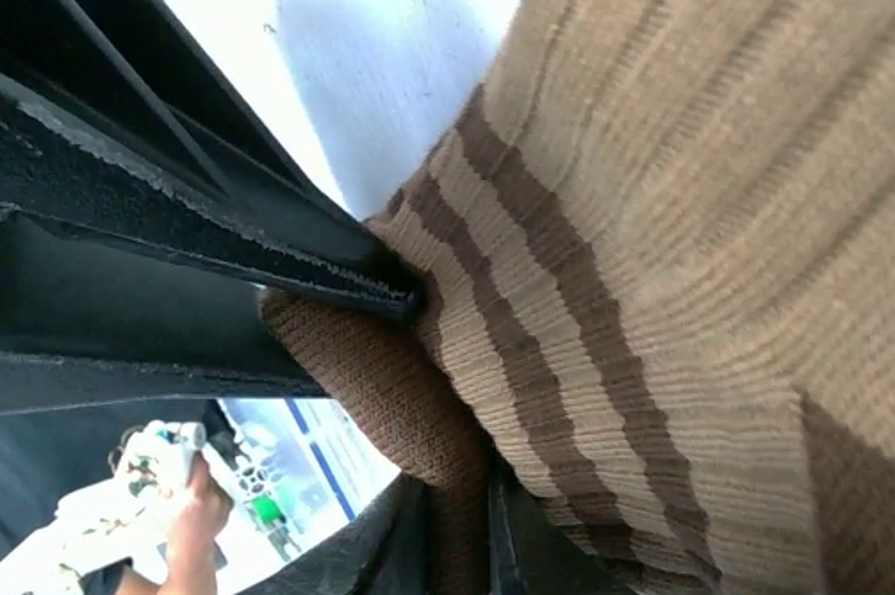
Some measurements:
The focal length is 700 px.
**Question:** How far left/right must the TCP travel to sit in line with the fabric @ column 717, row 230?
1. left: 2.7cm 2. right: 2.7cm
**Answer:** 2. right: 2.7cm

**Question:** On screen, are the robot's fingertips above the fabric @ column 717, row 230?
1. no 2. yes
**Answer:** 1. no

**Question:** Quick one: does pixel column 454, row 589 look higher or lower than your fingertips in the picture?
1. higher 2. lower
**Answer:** 2. lower

